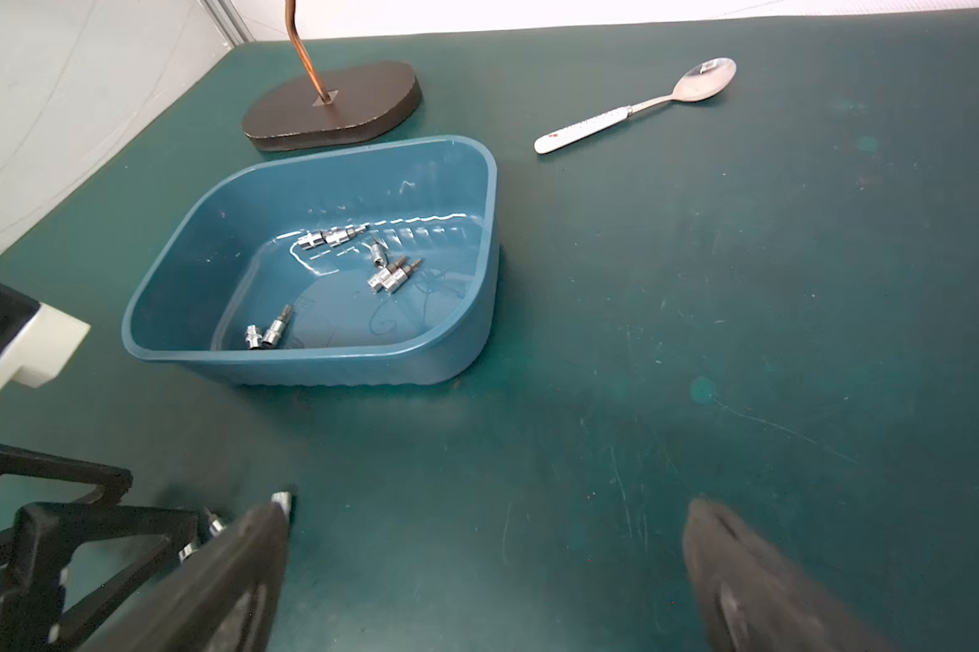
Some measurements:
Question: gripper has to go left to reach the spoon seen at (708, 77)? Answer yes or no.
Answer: No

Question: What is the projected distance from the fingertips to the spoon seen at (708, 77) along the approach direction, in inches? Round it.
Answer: 14 inches

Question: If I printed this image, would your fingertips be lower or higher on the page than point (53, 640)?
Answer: Higher

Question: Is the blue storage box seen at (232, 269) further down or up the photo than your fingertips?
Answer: Up

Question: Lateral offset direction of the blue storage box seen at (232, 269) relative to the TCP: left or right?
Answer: Left

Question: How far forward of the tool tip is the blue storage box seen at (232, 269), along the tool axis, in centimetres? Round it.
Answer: 26 centimetres

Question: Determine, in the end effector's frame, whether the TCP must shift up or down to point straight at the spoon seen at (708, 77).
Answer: Up

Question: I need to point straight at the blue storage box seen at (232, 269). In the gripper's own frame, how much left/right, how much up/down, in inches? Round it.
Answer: Left 8 inches, down 2 inches

